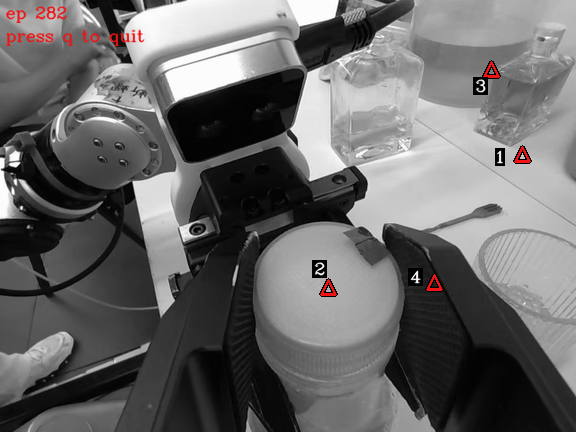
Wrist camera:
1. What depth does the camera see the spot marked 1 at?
43.5 cm from the camera.
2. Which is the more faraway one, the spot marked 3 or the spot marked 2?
Farther: the spot marked 3
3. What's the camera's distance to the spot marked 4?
Somewhere near 6.8 cm.
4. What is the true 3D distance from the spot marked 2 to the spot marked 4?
About 2.4 cm, straight-line.
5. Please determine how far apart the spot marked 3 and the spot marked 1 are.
That's roughly 13.2 cm.
